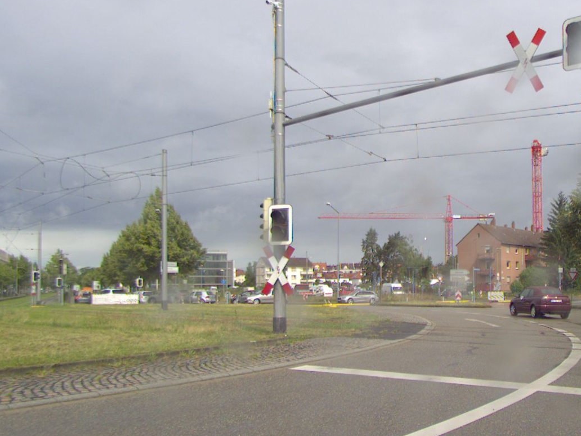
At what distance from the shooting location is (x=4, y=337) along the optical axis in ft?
41.6

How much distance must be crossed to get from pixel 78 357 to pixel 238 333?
424 centimetres

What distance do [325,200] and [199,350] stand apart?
201 inches

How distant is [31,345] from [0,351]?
98 cm

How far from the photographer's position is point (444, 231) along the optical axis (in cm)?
4654

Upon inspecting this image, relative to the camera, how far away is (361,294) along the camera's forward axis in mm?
57240

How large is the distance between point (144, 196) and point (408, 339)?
2799 inches

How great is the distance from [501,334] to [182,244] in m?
68.2

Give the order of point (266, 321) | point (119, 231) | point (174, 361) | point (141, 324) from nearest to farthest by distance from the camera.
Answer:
point (174, 361)
point (141, 324)
point (266, 321)
point (119, 231)

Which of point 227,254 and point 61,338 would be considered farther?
point 227,254

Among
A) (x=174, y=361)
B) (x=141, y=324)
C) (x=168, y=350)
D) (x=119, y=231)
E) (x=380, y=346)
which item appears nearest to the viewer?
(x=174, y=361)

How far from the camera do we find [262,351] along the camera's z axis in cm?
1061

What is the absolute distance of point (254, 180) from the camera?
14396mm

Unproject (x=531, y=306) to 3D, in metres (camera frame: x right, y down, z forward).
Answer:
(10.89, 3.79, 23.62)

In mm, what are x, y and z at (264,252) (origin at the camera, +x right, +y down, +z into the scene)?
(-630, 853, 14409)

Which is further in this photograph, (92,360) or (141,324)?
(141,324)

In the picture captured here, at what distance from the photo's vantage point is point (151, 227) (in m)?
75.4

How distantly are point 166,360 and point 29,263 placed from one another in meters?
53.2

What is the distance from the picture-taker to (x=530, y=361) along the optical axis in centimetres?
934

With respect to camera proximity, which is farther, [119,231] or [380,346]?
[119,231]

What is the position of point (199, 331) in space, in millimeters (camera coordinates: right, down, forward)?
(-2147, 2618, 13528)

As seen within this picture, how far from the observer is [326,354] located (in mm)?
10730

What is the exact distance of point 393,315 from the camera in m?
20.3
